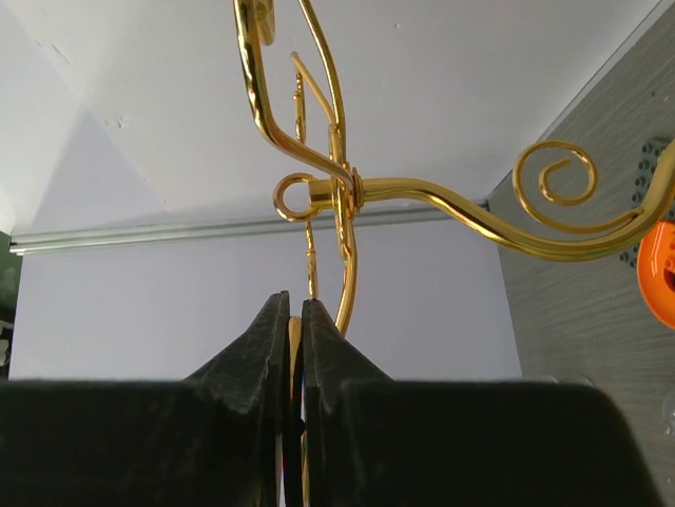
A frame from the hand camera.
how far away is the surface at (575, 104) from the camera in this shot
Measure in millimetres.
573 mm
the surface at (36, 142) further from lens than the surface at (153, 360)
no
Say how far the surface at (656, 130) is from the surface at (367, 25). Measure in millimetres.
288 mm
